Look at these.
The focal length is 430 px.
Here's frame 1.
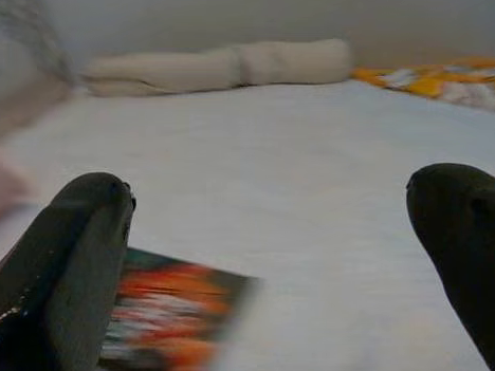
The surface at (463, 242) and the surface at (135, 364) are thirty-one centimetres apart.
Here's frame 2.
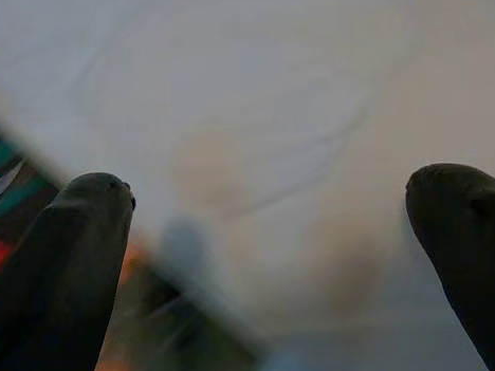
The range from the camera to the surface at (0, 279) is six centimetres.
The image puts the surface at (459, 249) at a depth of eight centimetres.
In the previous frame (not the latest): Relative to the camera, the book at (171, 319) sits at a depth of thirty-seven centimetres.
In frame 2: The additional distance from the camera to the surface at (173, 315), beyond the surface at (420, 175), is three centimetres.
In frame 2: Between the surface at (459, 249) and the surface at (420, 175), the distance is two centimetres.
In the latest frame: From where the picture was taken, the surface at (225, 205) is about fourteen centimetres away.
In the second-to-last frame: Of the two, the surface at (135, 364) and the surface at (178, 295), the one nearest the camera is the surface at (135, 364).
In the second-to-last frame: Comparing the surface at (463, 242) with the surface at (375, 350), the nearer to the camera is the surface at (463, 242).
